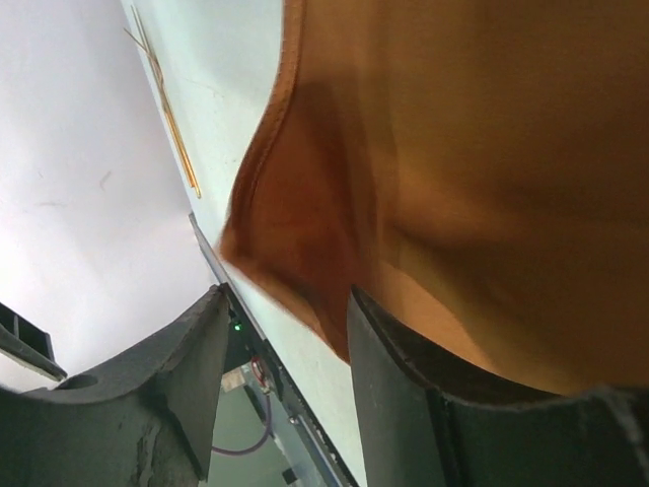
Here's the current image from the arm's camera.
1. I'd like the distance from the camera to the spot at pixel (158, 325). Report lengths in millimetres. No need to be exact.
910 mm
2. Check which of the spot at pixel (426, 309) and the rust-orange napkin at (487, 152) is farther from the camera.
the spot at pixel (426, 309)
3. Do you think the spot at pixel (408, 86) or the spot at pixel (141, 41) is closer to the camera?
the spot at pixel (408, 86)
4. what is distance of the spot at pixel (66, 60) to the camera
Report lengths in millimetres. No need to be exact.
604 mm
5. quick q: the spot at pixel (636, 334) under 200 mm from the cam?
yes
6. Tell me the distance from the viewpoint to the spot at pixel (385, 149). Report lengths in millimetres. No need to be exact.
123 mm
